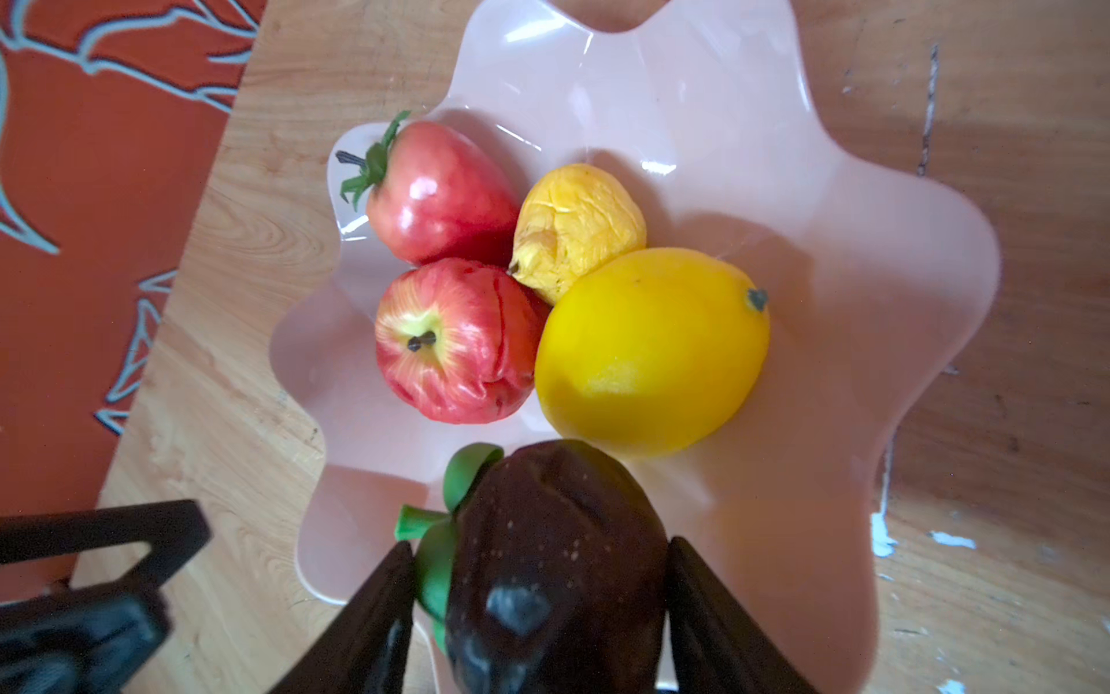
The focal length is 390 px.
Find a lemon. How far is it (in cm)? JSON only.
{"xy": [657, 333], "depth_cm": 10.9}
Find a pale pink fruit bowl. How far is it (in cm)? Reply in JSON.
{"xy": [676, 102], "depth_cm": 15.2}
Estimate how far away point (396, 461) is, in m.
0.185
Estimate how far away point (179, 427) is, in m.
0.351
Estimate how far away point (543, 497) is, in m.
0.079
